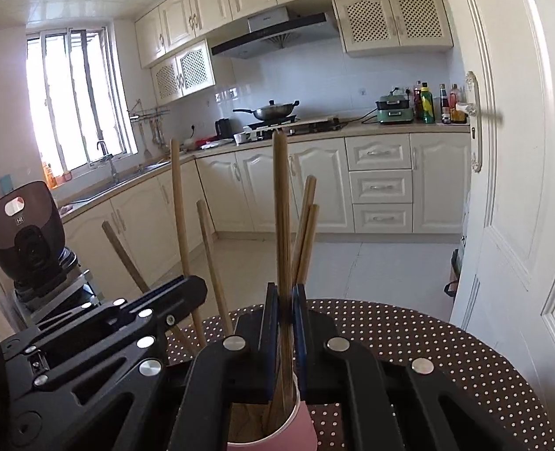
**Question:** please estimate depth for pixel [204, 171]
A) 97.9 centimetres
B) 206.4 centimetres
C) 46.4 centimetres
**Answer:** B)

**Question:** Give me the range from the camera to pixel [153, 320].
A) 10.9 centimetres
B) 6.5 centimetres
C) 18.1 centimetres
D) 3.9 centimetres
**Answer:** A)

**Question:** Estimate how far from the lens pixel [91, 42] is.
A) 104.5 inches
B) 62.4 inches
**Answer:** B)

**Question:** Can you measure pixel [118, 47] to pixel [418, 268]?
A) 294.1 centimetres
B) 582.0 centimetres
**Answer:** A)

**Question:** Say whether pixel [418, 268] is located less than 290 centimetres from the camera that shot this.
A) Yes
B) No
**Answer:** A)

